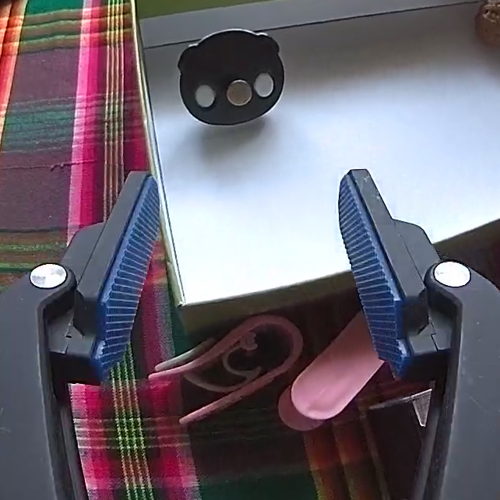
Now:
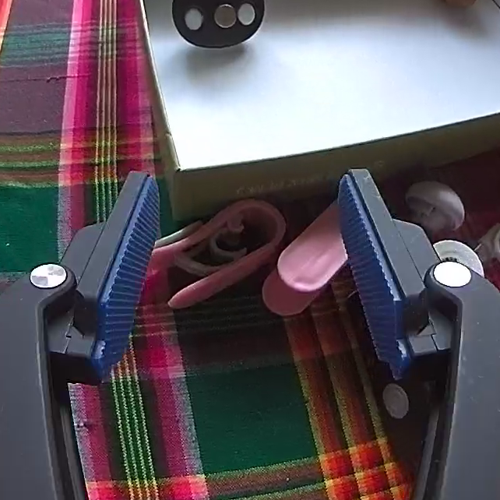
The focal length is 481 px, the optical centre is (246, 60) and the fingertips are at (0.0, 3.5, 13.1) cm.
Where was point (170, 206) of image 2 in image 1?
[181, 325]
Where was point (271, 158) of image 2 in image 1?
[286, 285]
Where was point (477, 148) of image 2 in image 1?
out of view
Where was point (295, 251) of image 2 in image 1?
[313, 374]
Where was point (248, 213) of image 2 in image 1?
[263, 330]
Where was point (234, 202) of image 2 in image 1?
[248, 319]
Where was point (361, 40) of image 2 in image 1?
[395, 98]
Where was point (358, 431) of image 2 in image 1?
out of view
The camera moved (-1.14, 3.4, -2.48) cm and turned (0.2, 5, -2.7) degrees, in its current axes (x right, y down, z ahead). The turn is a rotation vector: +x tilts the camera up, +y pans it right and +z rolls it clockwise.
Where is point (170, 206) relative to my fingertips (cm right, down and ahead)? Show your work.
Match in image 1: (181, 325)
Lens distortion: too large to triangulate
Depth: about 16.3 cm
Right of the camera: about -2.7 cm
Down from the camera: about 5.2 cm
From the fingertips = (right, down, depth) - fingertips = (-2.7, 5.2, 16.3) - (0.0, 3.5, 13.1) = (-2.7, 1.7, 3.2) cm
Between the fingers? no
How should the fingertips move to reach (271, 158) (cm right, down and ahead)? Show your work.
Match in image 1: (286, 285)
Lens distortion: too large to triangulate
Depth: about 15.1 cm
Right of the camera = (x - centre x) * depth / focal length = (271 - 246) * 15.1 / 481 = 0.8 cm
Down from the camera = (y - centre y) * depth / focal length = (158 - 60) * 15.1 / 481 = 3.1 cm
From the fingertips = (right, down, depth) - fingertips = (0.8, 3.1, 15.1) - (0.0, 3.5, 13.1) = (0.8, -0.4, 2.0) cm
Between the fingers? no
